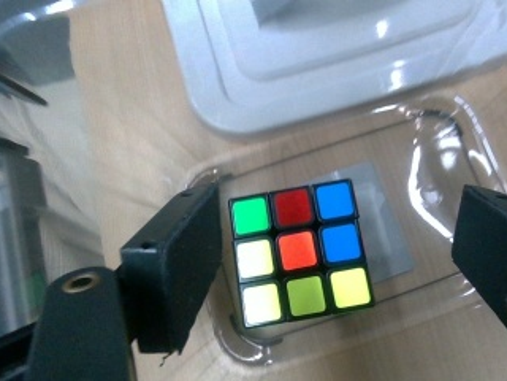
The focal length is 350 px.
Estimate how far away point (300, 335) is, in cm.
19.8
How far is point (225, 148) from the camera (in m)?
0.22
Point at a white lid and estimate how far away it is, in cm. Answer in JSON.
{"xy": [349, 72], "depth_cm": 22.9}
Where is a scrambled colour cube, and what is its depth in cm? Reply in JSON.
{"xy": [300, 256], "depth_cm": 14.7}
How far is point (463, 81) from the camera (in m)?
0.23
